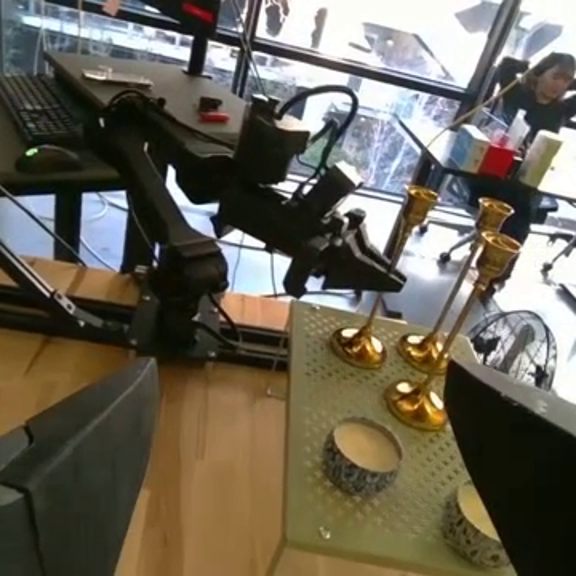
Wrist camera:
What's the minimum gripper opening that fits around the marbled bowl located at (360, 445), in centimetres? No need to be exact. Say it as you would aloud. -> Six centimetres.
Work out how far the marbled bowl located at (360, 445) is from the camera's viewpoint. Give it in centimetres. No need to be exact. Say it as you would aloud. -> Forty-two centimetres.
